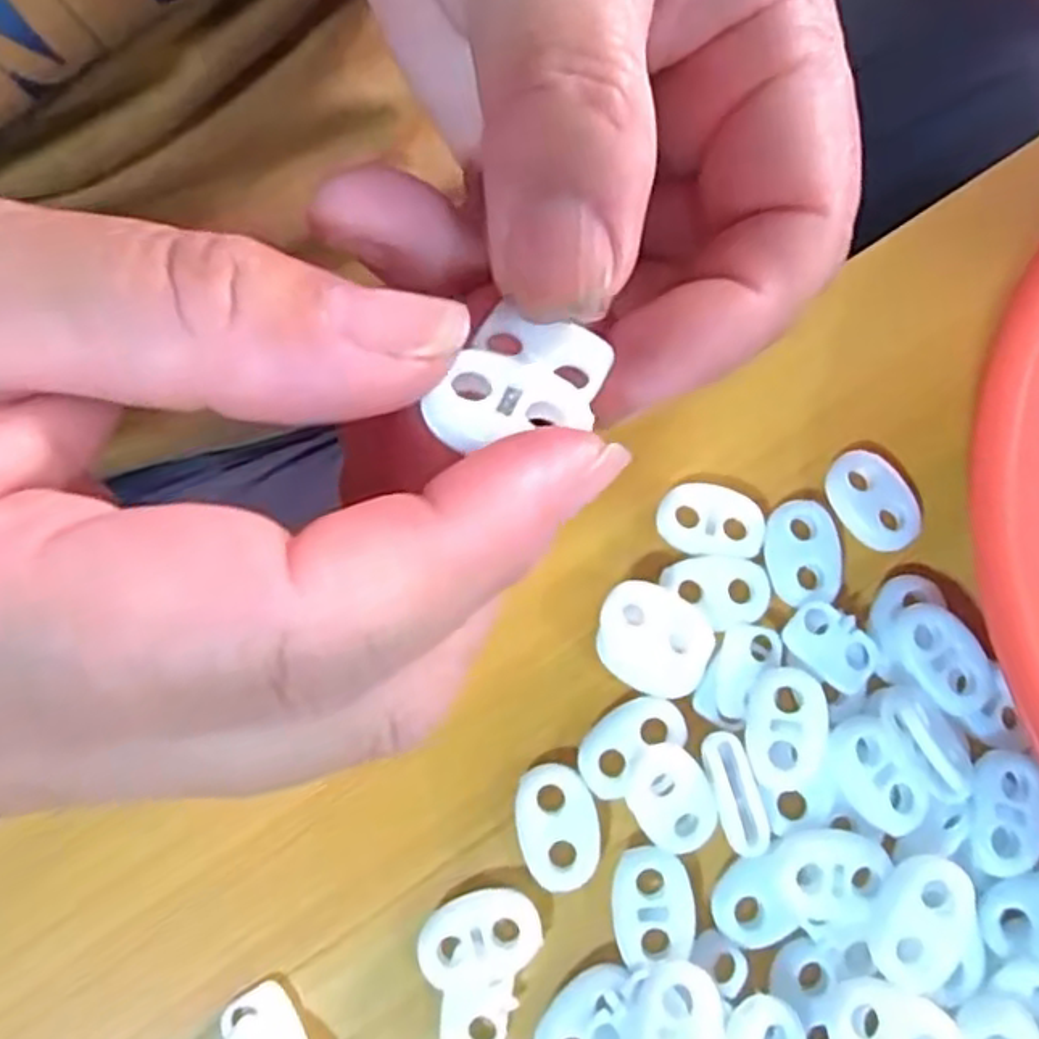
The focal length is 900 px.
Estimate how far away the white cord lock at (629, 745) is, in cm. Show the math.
Endpoints: (586, 785), (677, 707)
Physical span: about 2.3 cm
Span in pixels = sqrt((677 - 586)^2 + (785 - 707)^2) = 120 px
Distance from the camera = focal length * physical span / span in pixels = 900 * 2.3 / 120 = 17.2 cm
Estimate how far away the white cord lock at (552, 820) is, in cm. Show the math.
Endpoints: (547, 762), (568, 893)
Physical span: about 2.5 cm
Span in pixels = sqrt((568 - 547)^2 + (893 - 762)^2) = 133 px
Distance from the camera = focal length * physical span / span in pixels = 900 * 2.5 / 133 = 16.9 cm
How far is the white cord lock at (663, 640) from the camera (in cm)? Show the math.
Endpoints: (600, 611), (710, 658)
Physical span: about 2.3 cm
Span in pixels = sqrt((710 - 600)^2 + (658 - 611)^2) = 120 px
Distance from the camera = focal length * physical span / span in pixels = 900 * 2.3 / 120 = 17.2 cm
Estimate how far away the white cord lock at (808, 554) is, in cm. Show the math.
Endpoints: (798, 499), (798, 607)
Physical span: about 2.2 cm
Span in pixels = 607 - 499 = 108 px
Distance from the camera = focal length * physical span / span in pixels = 900 * 2.2 / 108 = 18.3 cm
